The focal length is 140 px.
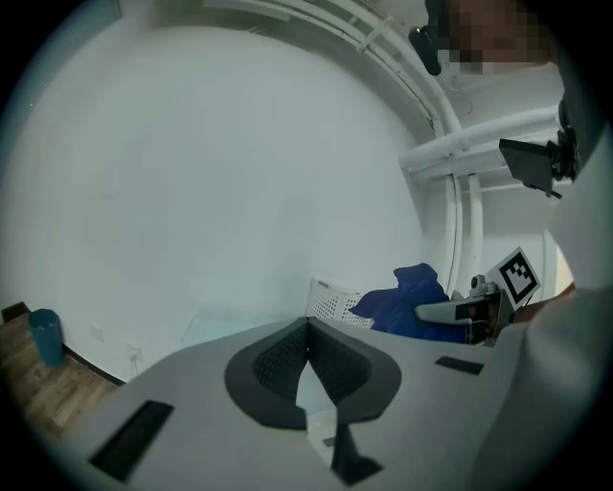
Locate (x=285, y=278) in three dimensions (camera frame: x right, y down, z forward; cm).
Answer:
(-9.1, 14.3, 62.3)

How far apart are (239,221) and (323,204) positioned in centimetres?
39.2

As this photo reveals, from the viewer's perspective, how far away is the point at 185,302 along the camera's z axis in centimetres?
44.9

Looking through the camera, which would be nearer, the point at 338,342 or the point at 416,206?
the point at 338,342

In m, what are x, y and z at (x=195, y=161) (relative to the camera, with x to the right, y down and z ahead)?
(-0.442, -0.339, 0.446)

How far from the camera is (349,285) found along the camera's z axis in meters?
0.786

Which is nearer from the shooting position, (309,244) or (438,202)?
(309,244)

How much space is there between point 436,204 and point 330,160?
1.204 meters

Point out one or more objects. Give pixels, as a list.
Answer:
- cloth [407, 299]

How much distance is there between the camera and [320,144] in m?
0.671

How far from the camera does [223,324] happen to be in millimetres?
409

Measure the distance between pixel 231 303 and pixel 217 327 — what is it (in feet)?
0.486

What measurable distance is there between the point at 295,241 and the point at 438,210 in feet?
4.696

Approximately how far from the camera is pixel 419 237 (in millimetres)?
1105

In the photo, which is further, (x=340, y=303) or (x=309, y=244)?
(x=309, y=244)

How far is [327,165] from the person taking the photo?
0.692 m

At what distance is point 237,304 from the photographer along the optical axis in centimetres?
53.5

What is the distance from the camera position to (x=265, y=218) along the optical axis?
1.902 ft
